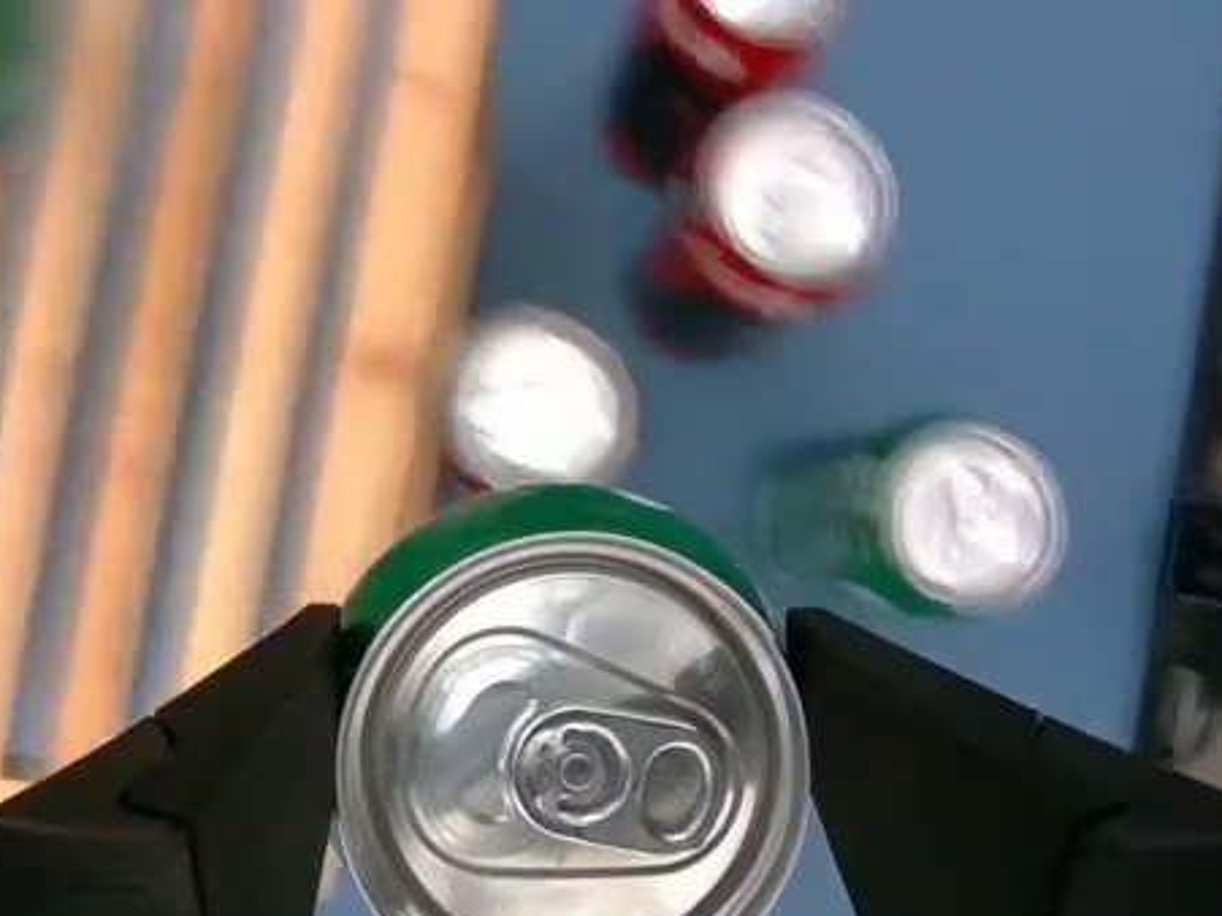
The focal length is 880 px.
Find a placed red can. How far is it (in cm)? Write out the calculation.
Location: (770, 245)
Endpoints: (749, 311), (817, 99)
Size in pixels = sqrt((817 - 749)^2 + (311 - 99)^2) = 223 px
True size ≈ 6.6 cm
Distance from the camera = focal length * true size / size in pixels = 880 * 6.6 / 223 = 26.0 cm
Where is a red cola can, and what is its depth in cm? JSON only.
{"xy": [716, 50], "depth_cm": 27.5}
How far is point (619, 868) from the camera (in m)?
0.10
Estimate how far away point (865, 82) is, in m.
0.39
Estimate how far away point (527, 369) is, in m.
0.26
